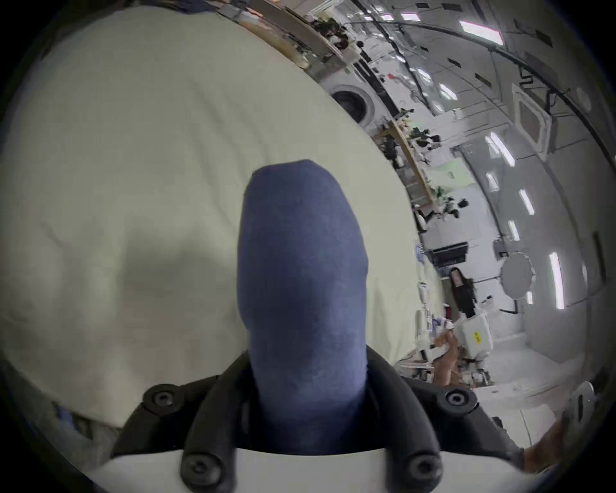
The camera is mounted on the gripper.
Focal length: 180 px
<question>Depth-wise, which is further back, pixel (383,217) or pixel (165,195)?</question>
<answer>Pixel (383,217)</answer>
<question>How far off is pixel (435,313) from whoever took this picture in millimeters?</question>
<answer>1761 millimetres</answer>
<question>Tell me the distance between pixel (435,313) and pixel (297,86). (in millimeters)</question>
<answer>2435 millimetres</answer>
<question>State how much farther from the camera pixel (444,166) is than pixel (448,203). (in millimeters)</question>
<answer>920 millimetres</answer>
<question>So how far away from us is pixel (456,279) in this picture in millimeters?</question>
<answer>340 millimetres</answer>
